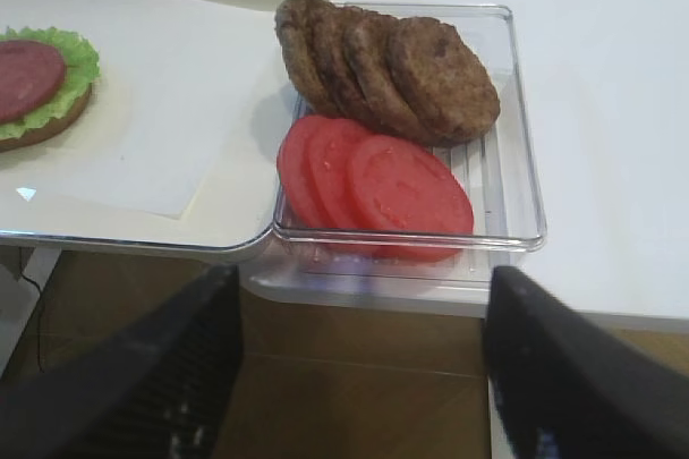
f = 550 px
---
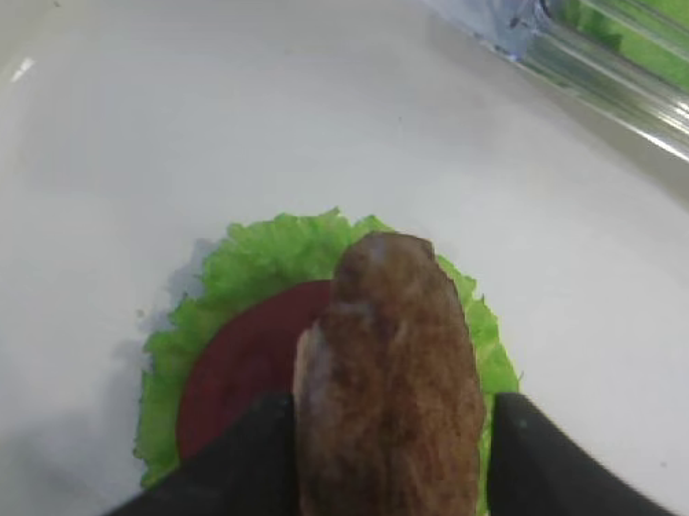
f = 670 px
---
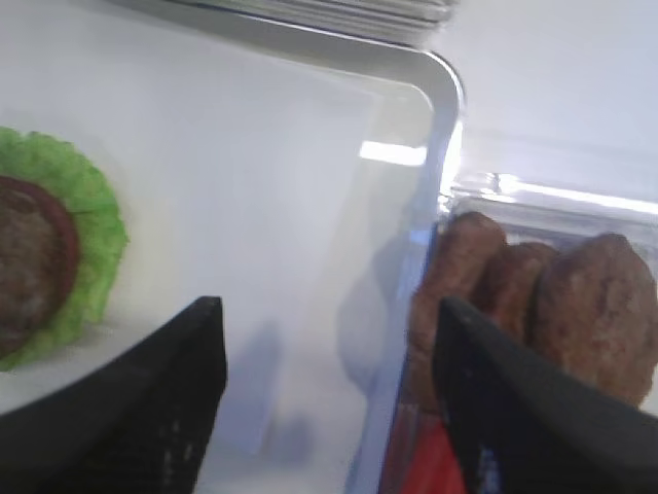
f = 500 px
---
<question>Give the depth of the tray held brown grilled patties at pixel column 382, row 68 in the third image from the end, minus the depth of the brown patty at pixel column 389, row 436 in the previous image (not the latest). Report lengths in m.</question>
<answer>0.214 m</answer>
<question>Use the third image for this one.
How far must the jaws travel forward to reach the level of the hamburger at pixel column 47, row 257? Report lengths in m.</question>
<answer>Approximately 0.106 m</answer>
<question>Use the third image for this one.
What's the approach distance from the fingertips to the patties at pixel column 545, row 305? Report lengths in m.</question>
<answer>Approximately 0.078 m</answer>
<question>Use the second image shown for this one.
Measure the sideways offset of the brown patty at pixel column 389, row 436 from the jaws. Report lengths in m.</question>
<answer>Left 0.001 m</answer>
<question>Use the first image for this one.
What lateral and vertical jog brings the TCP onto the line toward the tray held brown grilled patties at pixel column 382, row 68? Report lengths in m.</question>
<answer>Right 0.012 m; up 0.017 m</answer>
